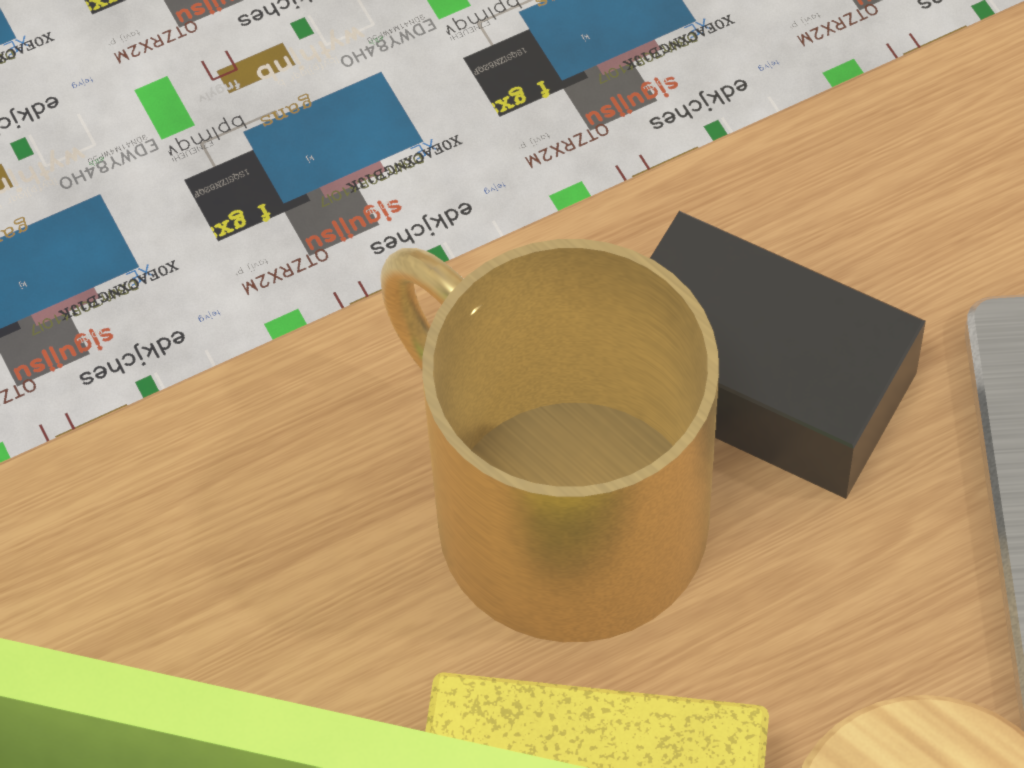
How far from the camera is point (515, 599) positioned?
89.9 cm

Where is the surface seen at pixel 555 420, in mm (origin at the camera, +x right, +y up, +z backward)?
(13, -11, -949)

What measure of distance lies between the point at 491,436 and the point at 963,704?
0.754 ft

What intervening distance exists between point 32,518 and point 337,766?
0.989 feet

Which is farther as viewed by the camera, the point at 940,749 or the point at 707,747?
the point at 707,747

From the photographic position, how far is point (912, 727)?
2.478 feet

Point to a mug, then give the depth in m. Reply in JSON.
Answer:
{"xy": [564, 412], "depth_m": 0.950}

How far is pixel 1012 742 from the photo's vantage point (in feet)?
2.470

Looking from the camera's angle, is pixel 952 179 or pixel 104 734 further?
pixel 952 179

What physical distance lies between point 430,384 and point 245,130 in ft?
3.043

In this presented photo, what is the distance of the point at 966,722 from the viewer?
75.6 cm

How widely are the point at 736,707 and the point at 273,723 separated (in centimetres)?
22.5

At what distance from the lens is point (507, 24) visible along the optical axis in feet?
5.875

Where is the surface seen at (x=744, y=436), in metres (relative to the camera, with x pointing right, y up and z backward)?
(0.070, -0.016, -0.937)

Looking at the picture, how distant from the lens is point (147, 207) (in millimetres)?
1736

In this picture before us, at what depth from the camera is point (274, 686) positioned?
0.912m

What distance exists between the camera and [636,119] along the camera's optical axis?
1.756 m

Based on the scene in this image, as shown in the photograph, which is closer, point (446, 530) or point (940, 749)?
point (940, 749)
